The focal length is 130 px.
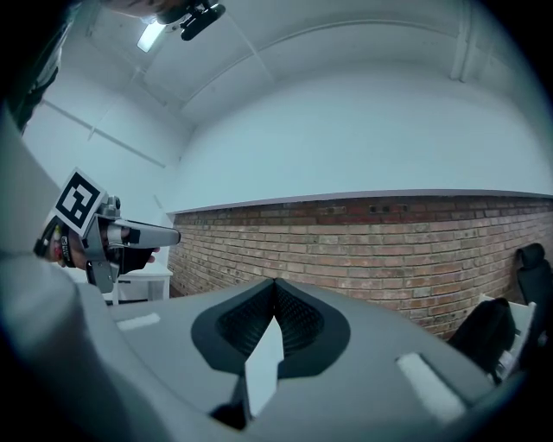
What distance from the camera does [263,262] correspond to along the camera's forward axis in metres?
0.861

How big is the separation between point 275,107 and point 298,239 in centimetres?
122.5

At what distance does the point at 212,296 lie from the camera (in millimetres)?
74

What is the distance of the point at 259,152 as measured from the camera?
0.940m

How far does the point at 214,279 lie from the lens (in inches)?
40.08

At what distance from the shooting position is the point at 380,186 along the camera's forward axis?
52.5 centimetres

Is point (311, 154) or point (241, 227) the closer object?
point (311, 154)

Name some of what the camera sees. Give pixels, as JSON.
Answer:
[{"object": "brick wall", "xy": [414, 243]}]

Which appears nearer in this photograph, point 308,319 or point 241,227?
point 308,319

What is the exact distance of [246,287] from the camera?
0.093m

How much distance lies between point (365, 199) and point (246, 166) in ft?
2.821

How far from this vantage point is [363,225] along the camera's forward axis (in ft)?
2.117

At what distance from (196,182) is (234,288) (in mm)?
1534

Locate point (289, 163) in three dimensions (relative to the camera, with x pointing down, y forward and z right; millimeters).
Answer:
(-348, 793, 78)

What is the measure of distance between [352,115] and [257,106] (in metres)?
1.032

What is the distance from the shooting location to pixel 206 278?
3.493 ft

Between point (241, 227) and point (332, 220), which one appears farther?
point (241, 227)

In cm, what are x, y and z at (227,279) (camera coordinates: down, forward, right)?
(49.2, 95.7, -39.4)
